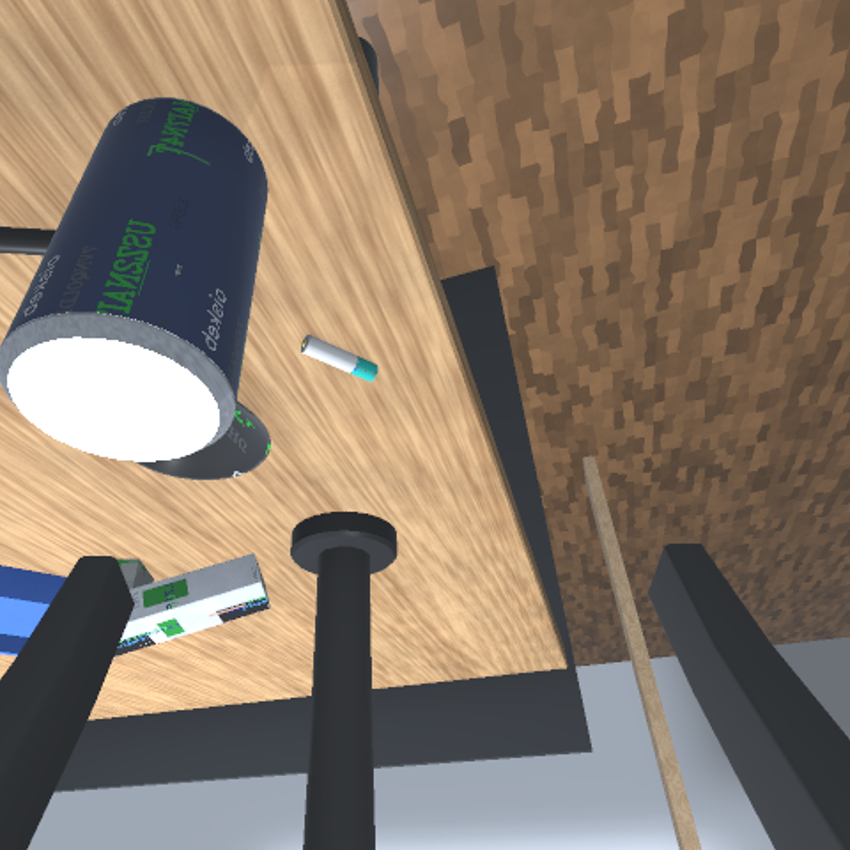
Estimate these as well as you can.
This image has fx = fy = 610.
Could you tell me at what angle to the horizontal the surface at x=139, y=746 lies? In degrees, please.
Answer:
90 deg
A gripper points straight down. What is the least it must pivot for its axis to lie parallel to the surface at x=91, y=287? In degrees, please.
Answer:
0 deg
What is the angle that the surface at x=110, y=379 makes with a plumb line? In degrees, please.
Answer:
90 deg
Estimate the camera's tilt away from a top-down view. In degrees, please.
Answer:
54 deg
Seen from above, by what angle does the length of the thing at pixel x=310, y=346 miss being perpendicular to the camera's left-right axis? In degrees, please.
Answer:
50 deg
